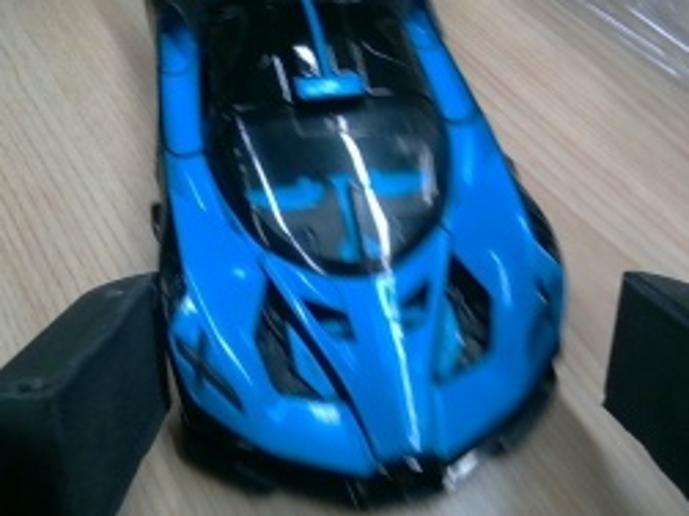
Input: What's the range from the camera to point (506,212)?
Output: ~10.7 centimetres
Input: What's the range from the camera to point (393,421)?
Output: ~9.3 centimetres
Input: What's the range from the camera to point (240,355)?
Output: ~9.7 centimetres
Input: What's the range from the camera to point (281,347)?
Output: ~9.7 centimetres
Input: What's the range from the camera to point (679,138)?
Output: ~15.3 centimetres
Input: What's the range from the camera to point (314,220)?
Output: ~10.2 centimetres
